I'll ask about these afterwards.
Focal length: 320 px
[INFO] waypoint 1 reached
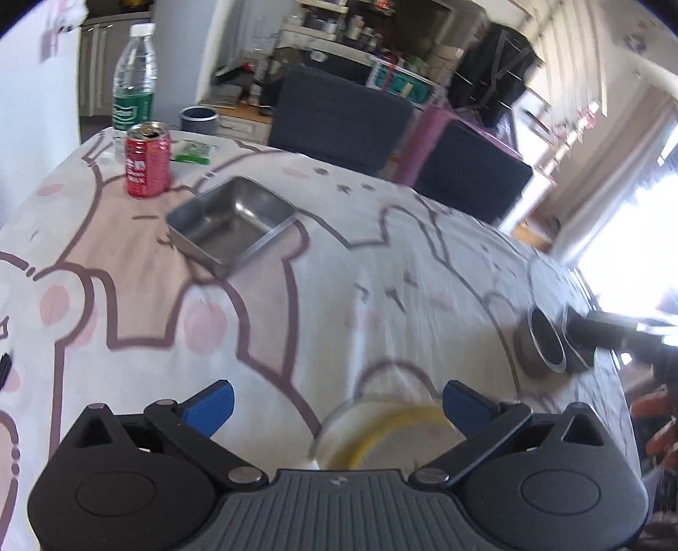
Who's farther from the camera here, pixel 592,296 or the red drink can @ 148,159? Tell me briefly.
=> It would be pixel 592,296.
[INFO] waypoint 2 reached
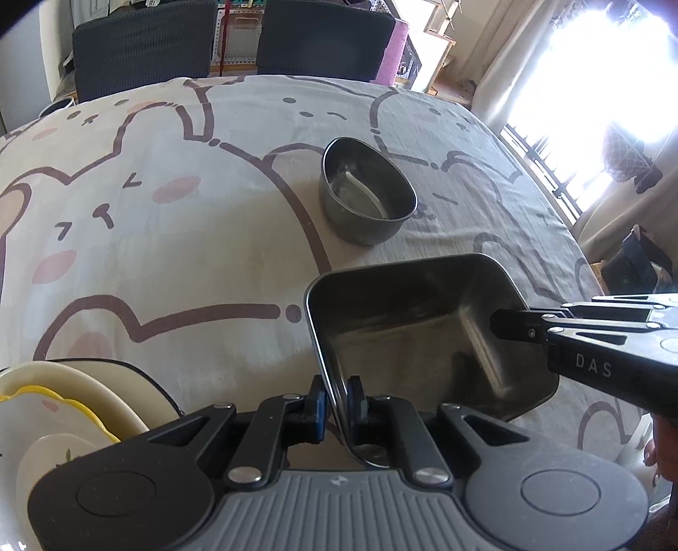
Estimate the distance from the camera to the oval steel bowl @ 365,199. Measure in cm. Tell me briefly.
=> 31.3 cm from the camera.
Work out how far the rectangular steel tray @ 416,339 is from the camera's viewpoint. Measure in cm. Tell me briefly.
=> 21.8 cm from the camera.
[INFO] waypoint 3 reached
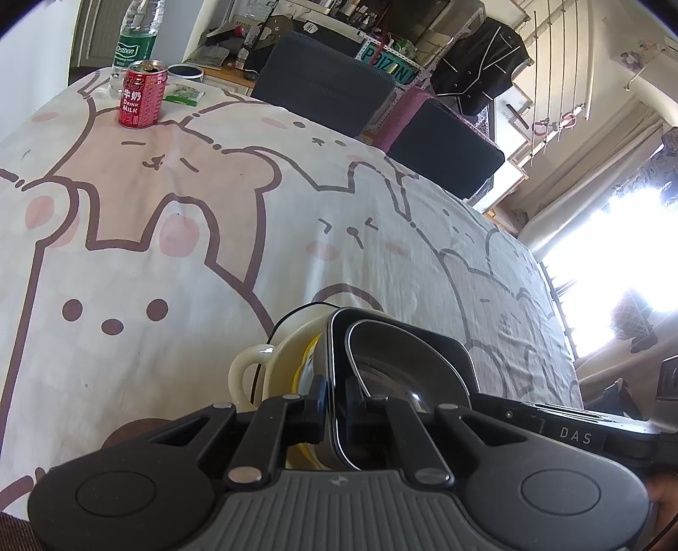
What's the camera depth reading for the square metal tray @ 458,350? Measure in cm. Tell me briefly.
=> Close to 22.6 cm.
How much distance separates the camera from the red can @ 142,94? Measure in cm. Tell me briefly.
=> Roughly 29.3 cm.
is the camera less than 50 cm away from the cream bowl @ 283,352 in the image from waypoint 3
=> Yes.
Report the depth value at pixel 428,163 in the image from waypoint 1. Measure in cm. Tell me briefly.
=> It's roughly 101.3 cm from the lens.
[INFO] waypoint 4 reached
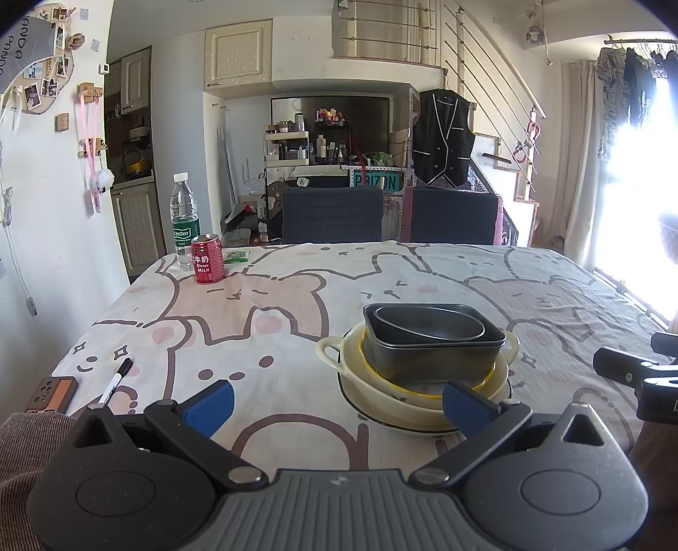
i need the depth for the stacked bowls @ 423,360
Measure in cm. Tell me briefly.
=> Somewhere near 27.9 cm.
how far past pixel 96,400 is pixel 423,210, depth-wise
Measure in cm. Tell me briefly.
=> Around 94.7 cm, I think.
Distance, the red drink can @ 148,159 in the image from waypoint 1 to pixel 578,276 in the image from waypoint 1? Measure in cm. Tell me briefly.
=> Straight line: 336.6 cm.
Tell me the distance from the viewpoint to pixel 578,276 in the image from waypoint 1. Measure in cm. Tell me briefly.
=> Approximately 244.3 cm.
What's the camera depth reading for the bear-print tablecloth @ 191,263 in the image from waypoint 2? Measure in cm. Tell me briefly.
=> Around 23.8 cm.
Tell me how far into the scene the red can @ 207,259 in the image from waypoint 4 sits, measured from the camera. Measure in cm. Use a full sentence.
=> The red can @ 207,259 in the image from waypoint 4 sits about 61.1 cm away.
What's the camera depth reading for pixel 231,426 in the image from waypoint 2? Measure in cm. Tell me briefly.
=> It's 8.5 cm away.
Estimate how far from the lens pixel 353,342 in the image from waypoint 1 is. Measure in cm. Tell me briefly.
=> It's 34.7 cm away.
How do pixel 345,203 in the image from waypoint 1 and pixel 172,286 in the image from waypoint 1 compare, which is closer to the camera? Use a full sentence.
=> The closer one is pixel 172,286 in the image from waypoint 1.
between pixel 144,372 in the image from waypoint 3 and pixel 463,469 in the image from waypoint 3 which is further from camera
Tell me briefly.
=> Probably pixel 144,372 in the image from waypoint 3.
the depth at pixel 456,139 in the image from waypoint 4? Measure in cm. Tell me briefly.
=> It's about 194.2 cm away.
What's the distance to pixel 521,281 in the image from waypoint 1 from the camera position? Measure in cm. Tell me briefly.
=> It's 57.8 cm away.
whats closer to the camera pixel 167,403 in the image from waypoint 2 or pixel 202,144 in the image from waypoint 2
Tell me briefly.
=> pixel 167,403 in the image from waypoint 2
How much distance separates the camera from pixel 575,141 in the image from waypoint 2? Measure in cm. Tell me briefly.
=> It's 171.3 cm away.
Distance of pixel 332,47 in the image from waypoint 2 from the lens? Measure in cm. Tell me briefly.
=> It's roughly 71.7 cm from the lens.
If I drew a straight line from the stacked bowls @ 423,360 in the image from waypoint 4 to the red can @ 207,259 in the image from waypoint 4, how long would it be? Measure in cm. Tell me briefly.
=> Estimated: 50.2 cm.
